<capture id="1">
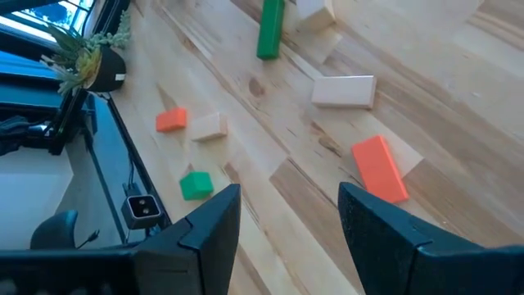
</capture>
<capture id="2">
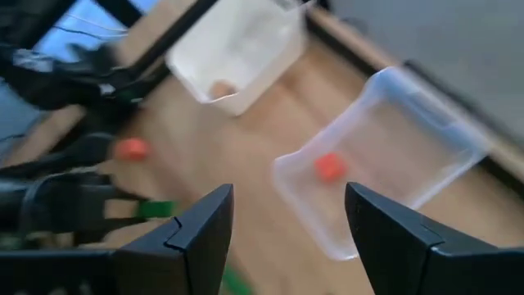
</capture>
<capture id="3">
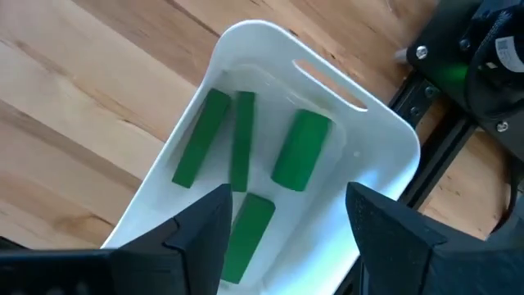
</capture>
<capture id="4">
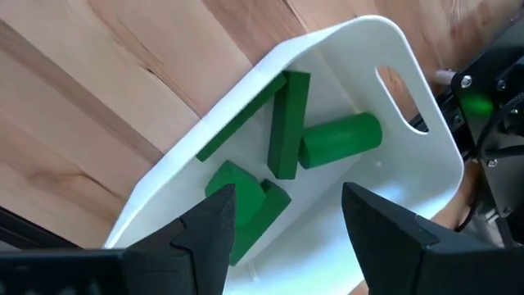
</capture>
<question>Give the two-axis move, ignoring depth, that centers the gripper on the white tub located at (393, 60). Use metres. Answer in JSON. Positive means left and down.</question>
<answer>{"left_m": -0.054, "down_m": -0.050}</answer>
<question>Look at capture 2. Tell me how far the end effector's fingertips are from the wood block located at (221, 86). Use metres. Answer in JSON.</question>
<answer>{"value_m": 0.359}</answer>
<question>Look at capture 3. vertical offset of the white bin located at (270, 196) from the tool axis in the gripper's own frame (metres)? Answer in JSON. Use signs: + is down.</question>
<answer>{"down_m": 0.067}</answer>
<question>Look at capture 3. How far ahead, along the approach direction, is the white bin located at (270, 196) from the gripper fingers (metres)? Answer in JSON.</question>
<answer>{"value_m": 0.110}</answer>
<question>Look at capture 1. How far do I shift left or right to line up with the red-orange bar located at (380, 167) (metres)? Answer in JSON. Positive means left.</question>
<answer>{"left_m": -0.091}</answer>
